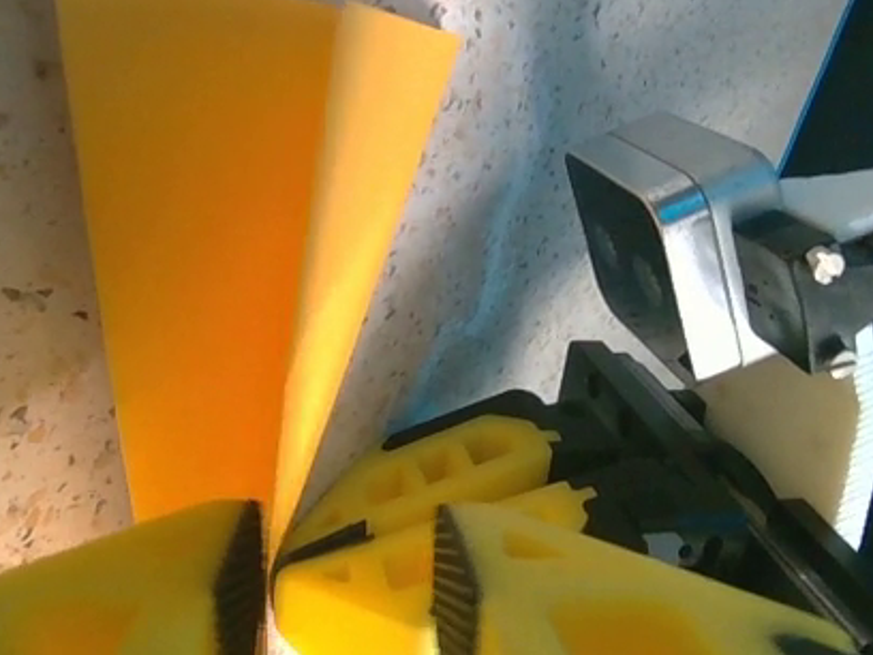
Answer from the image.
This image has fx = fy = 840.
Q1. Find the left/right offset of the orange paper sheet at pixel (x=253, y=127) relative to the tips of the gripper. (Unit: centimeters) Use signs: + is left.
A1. 1.1

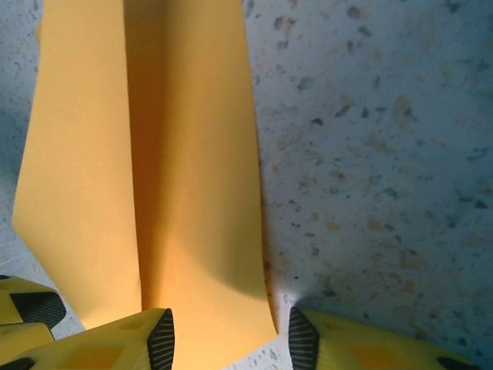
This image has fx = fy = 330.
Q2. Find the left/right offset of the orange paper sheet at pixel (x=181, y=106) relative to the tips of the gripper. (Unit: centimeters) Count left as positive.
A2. 1.4

